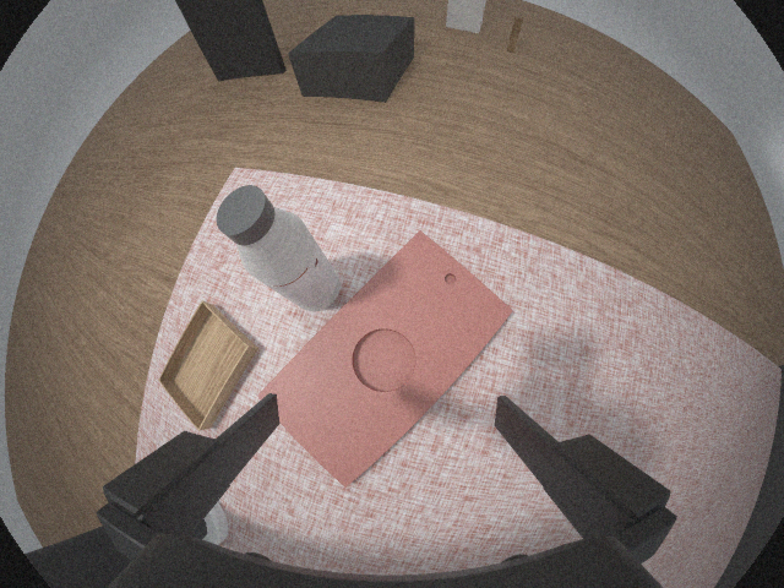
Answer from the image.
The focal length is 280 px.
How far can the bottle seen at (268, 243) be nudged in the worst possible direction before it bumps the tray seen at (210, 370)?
5.8 centimetres
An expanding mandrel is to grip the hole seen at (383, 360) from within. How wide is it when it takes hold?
5.3 centimetres
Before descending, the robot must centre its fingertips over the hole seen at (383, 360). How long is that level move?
2.9 centimetres
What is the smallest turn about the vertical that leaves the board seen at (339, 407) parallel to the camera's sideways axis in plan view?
46 degrees
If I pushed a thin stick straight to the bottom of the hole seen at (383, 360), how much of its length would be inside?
0.8 centimetres
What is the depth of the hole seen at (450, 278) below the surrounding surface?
0.5 centimetres
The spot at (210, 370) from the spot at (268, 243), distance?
19.0 centimetres
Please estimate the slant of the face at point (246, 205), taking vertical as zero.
90 degrees
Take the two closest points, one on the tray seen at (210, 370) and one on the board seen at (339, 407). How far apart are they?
3.0 centimetres
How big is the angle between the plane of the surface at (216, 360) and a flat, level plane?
0 degrees
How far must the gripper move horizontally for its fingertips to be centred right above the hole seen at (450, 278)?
11.0 centimetres
